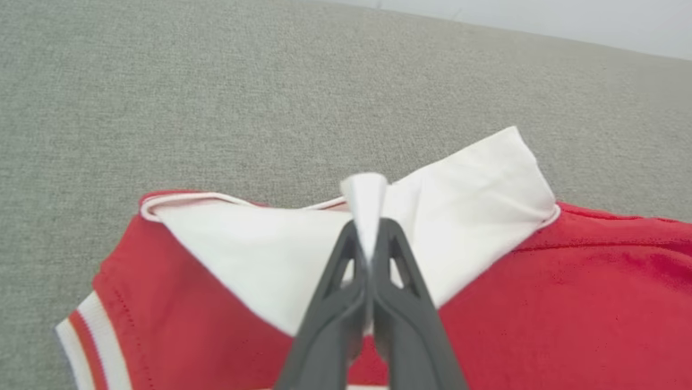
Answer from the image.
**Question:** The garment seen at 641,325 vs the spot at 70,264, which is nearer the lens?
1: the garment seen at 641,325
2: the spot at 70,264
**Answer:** 2: the spot at 70,264

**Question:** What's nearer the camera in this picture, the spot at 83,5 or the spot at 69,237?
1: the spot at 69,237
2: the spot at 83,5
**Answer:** 1: the spot at 69,237

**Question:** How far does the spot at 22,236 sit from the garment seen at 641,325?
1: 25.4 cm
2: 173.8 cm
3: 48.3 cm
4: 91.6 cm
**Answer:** 1: 25.4 cm

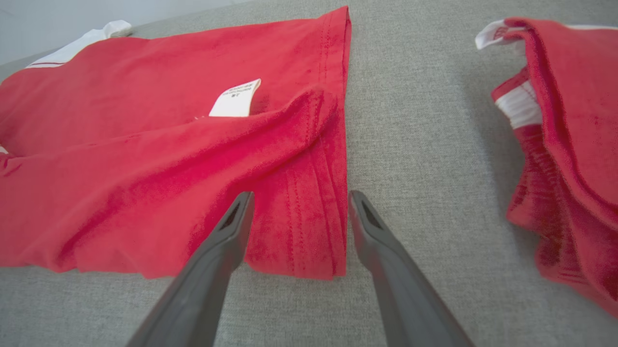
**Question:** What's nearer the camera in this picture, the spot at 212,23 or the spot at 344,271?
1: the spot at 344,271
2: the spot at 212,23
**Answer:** 1: the spot at 344,271

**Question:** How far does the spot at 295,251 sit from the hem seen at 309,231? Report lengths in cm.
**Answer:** 1.2 cm.

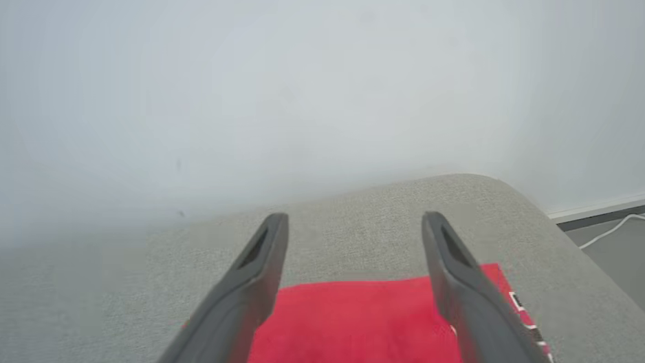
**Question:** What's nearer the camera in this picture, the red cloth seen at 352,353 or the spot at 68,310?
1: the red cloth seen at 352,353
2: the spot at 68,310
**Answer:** 1: the red cloth seen at 352,353

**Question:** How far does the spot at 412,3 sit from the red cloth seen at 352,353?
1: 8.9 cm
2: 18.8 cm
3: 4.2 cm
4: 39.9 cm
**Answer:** 4: 39.9 cm

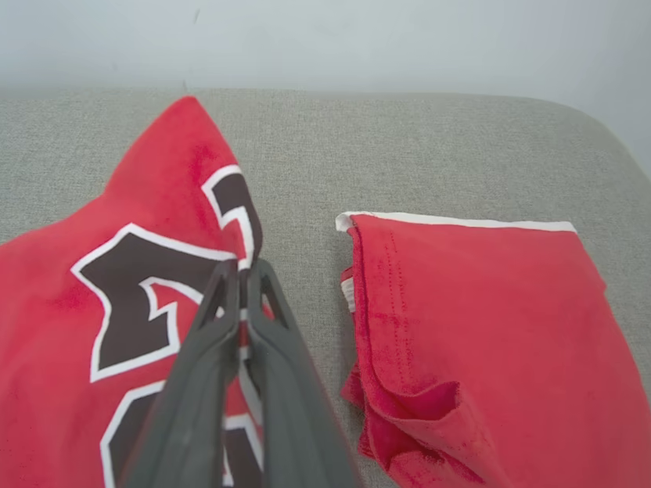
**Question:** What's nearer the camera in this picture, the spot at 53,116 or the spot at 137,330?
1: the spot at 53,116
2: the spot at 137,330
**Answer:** 2: the spot at 137,330

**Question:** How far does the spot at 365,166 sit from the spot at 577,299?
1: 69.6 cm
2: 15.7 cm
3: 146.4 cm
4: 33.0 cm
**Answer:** 2: 15.7 cm

